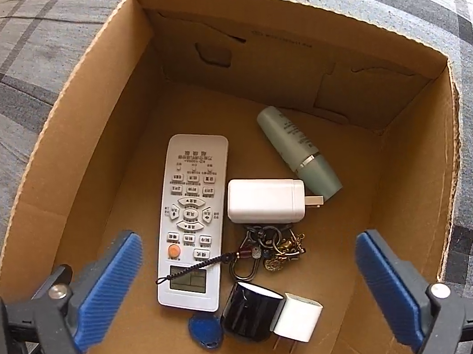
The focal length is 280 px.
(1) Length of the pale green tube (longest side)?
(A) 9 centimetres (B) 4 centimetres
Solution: (A) 9 centimetres
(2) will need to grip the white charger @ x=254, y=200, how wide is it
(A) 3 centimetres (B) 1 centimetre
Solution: (A) 3 centimetres
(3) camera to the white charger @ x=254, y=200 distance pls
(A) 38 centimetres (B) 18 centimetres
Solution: (B) 18 centimetres
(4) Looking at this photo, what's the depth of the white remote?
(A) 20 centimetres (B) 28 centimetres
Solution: (A) 20 centimetres
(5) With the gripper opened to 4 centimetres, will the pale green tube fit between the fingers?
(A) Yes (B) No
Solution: (A) Yes
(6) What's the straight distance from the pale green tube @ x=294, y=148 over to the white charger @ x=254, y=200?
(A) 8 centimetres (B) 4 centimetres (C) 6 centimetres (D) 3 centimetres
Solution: (C) 6 centimetres
